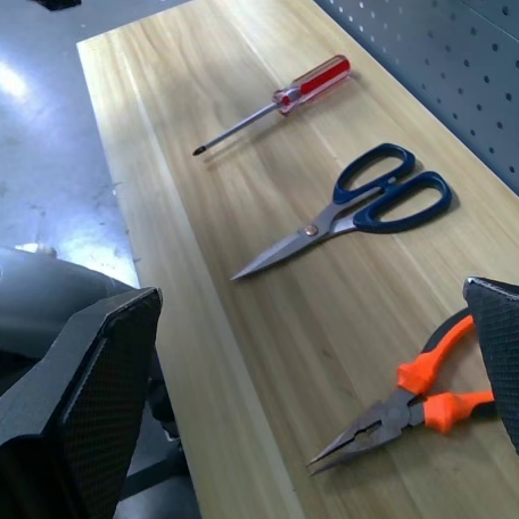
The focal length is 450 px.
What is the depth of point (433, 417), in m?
0.247
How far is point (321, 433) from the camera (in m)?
0.259
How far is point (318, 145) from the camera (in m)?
0.395
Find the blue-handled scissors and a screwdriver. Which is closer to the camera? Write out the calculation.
Blue-handled scissors: pixel (386, 191), depth: about 34.8 cm
Screwdriver: pixel (328, 74), depth: about 43.7 cm
Depths: 34.8 < 43.7
Closer: blue-handled scissors
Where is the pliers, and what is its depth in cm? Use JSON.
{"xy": [386, 419], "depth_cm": 25.1}
